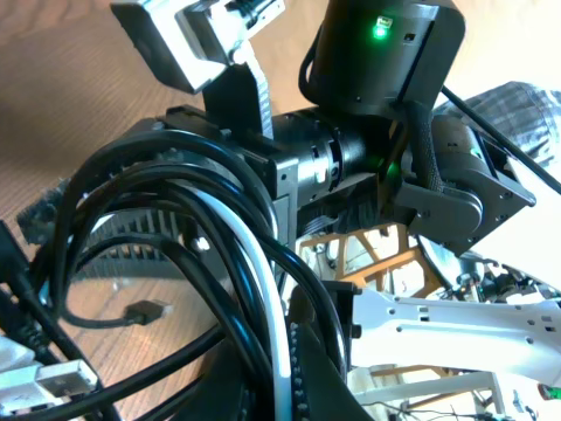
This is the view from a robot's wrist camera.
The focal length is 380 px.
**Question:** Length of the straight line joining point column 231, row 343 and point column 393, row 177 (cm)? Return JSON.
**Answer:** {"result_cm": 16.9}

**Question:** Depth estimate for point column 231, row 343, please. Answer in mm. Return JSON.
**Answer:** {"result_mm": 78}

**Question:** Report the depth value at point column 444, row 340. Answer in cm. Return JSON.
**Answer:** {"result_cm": 33.8}

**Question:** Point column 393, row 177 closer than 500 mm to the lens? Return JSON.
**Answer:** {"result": true}

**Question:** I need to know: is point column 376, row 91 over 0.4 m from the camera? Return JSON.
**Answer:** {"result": false}

